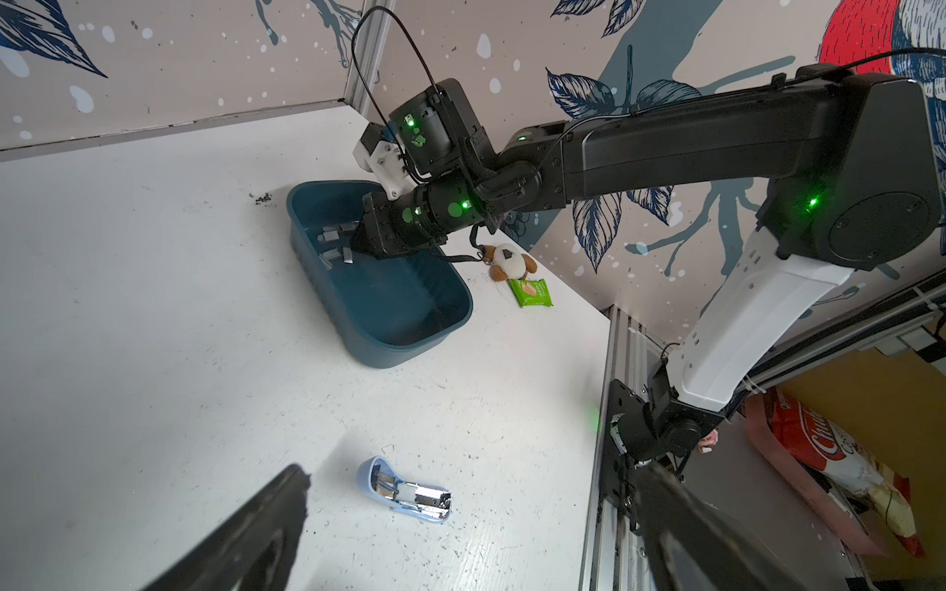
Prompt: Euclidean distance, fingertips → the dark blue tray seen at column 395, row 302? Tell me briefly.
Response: Close to 37.3 cm.

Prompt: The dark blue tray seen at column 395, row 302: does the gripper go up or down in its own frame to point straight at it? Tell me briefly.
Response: The gripper should go down.

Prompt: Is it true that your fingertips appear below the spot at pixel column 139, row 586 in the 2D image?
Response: No.

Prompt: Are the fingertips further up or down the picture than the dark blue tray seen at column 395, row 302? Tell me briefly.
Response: The fingertips are further down in the picture.

